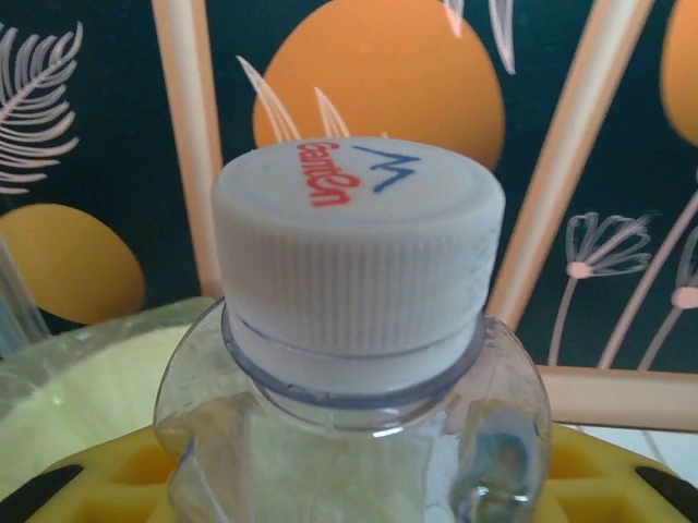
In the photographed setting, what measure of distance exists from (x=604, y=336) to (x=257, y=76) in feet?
1.693

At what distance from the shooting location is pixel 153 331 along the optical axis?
13.36 inches

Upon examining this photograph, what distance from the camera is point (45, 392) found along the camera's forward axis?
0.298m

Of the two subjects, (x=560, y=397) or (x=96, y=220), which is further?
(x=560, y=397)

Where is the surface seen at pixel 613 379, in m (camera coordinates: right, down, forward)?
(0.375, 0.163, 0.601)

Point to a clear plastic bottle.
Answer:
(349, 426)

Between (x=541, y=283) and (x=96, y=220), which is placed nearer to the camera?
(x=96, y=220)

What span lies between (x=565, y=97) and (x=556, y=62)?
33 millimetres

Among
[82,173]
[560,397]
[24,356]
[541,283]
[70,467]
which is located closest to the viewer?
[70,467]

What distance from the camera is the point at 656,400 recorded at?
0.624 m

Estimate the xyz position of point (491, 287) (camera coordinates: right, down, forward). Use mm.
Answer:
(170, 27, 508)

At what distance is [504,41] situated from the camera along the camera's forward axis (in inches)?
13.88

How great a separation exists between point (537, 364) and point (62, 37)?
63.9cm

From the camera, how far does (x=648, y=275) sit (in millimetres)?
492

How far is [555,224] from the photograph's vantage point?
0.456 m

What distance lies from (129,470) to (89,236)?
487 mm

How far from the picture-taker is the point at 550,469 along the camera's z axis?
0.073m

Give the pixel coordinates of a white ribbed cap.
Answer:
(358, 245)

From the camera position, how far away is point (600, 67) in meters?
0.362
